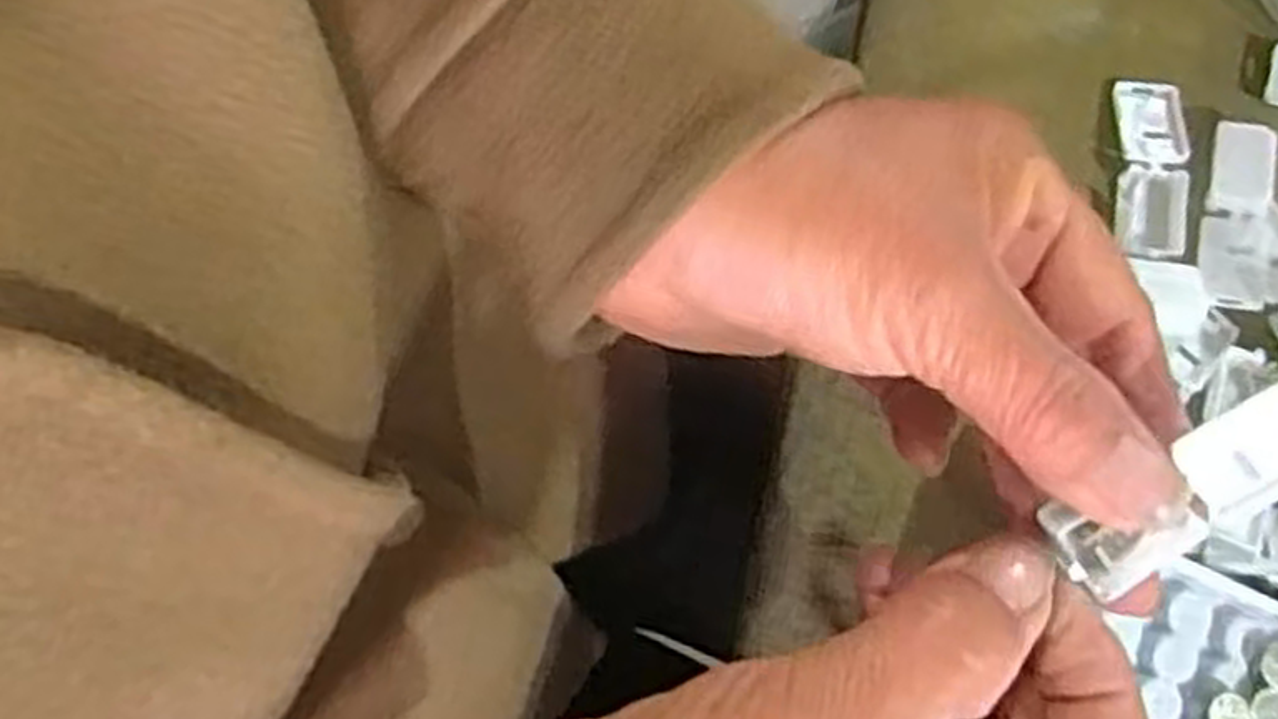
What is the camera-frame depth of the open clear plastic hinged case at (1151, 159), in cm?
36.6
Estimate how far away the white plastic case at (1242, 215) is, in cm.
36.2
